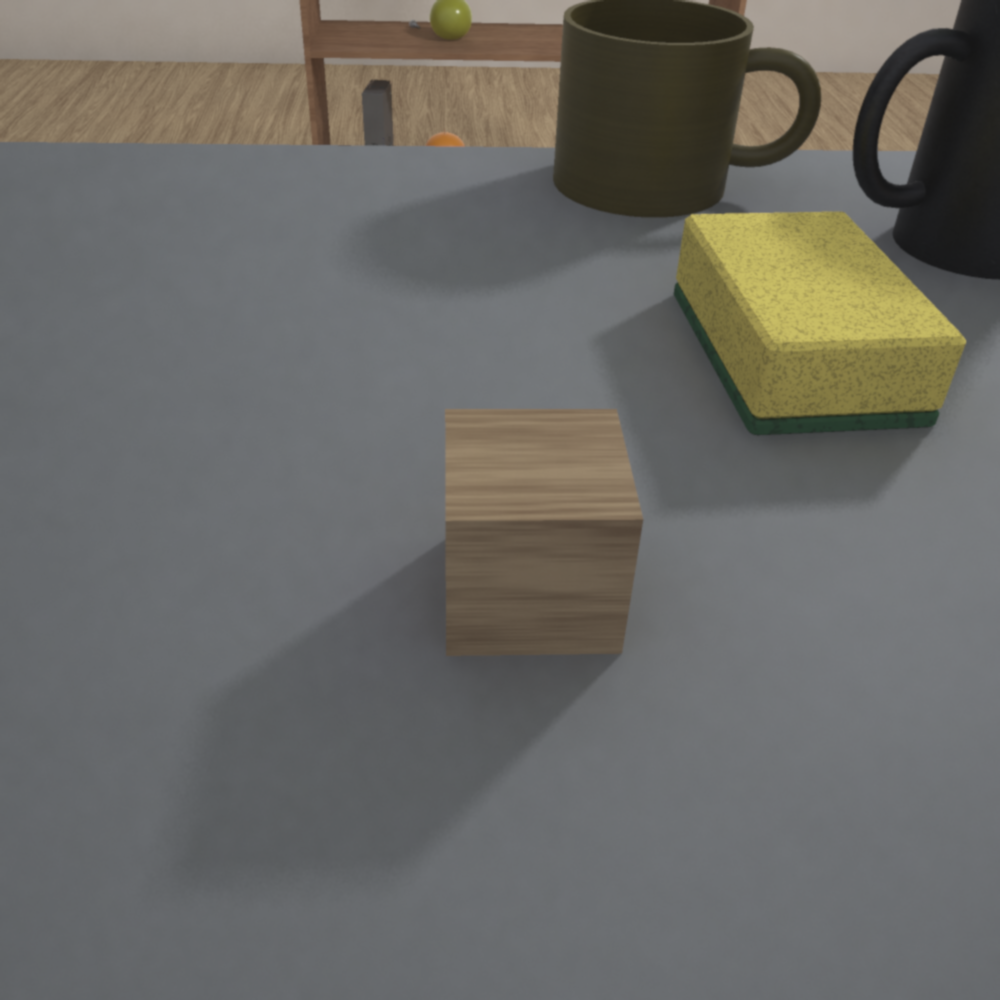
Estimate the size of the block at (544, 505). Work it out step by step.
Physical size ≈ 6.2 cm
Endpoints: (544, 409), (544, 654)
Apparent size = 654 - 409 = 245 px
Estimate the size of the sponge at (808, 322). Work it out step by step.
Physical size ≈ 9.1 cm
Endpoints: (690, 325), (946, 319)
Apparent size = √((946 - 690)² + (325 - 319)²) = 256 px
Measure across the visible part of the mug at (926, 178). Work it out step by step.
Physical size ≈ 9.5 cm
Endpoints: (926, 31), (926, 263)
Apparent size = 263 - 31 = 232 px
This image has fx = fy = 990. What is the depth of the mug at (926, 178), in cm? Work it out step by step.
Distance = focal length · physical size / apparent size = 990 · 9.5 / 232 = 40.5 cm
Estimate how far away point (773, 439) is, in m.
0.325
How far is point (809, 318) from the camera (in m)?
0.319
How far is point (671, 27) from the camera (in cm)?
48.5
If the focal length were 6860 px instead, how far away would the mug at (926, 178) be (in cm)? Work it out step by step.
Distance = focal length · physical size / apparent size = 6860 · 9.5 / 232 = 280.9 cm
